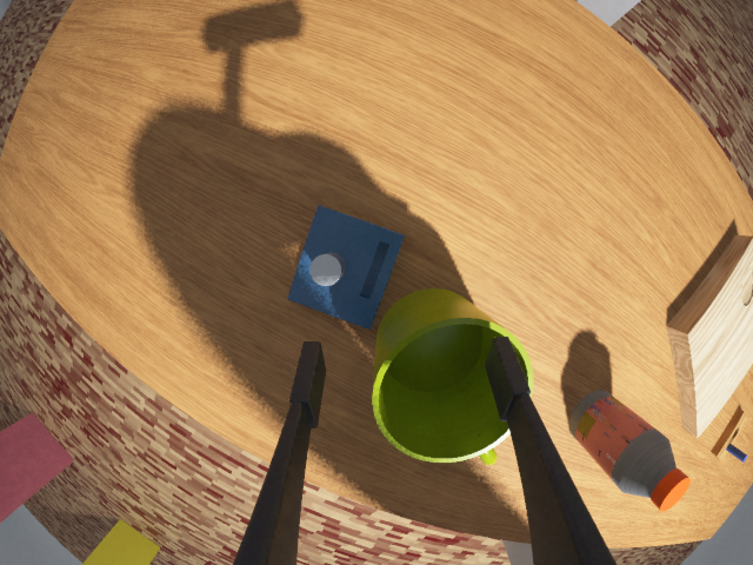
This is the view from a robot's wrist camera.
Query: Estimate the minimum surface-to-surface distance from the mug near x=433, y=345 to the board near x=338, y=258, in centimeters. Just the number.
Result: 0.6
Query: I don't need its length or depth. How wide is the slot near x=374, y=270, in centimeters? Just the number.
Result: 0.7
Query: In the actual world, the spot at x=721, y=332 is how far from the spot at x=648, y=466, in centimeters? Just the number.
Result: 20.4
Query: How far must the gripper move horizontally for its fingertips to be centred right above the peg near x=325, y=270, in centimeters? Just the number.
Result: 5.5
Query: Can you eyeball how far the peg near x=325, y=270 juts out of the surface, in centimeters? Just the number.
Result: 2.5
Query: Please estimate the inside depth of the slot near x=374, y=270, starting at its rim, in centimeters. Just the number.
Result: 0.6
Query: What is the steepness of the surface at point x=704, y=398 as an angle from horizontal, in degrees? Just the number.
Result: 0
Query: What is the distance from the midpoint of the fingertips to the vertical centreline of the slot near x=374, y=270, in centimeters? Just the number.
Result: 3.2
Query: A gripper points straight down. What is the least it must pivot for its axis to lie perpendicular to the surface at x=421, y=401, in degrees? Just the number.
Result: 90
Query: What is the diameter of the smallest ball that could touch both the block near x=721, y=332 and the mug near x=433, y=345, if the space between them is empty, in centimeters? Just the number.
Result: 21.0
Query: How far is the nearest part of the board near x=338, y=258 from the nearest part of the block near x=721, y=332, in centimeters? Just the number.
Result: 28.4
